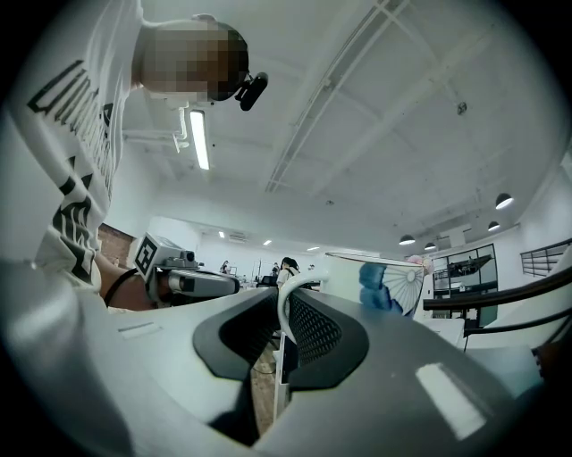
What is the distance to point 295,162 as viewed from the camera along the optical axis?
2689 mm

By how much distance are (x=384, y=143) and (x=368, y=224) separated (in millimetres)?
3156

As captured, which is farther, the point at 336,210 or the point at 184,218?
the point at 336,210

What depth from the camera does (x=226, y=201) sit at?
10.506 feet

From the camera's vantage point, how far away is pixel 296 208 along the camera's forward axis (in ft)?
12.288

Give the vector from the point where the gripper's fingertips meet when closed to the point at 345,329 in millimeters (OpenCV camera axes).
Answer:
(43, 11, -40)

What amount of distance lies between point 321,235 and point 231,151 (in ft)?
10.257

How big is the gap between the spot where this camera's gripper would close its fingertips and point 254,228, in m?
3.320

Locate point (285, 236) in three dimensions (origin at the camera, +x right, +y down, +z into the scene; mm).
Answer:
(-15, 303, 3546)

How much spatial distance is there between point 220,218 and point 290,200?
188.9cm

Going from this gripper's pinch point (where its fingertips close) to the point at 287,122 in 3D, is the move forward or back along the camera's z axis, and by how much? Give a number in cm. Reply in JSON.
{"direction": "forward", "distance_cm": 167.1}

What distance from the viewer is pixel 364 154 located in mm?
2308

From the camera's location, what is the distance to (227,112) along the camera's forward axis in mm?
1623

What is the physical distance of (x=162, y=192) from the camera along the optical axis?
8.819 feet

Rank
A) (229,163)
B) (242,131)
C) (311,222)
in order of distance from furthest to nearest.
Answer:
(311,222), (229,163), (242,131)

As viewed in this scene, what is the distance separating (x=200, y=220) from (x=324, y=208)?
3424mm

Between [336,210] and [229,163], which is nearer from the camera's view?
[229,163]

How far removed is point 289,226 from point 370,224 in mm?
3131

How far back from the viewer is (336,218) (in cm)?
409.0

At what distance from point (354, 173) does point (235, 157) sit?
2.651 m

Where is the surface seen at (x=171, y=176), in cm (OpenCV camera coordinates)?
(-294.0, -123.9, 274.3)

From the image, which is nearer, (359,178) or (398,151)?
(398,151)

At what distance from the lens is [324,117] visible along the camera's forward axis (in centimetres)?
172.4

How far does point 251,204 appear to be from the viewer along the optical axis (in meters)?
3.389

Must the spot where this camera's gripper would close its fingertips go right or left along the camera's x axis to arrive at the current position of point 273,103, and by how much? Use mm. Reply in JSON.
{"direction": "left", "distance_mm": 167}

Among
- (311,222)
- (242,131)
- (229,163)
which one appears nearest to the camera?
(242,131)

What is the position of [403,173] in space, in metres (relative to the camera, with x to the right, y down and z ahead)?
(2.845, -1.239, 2.560)
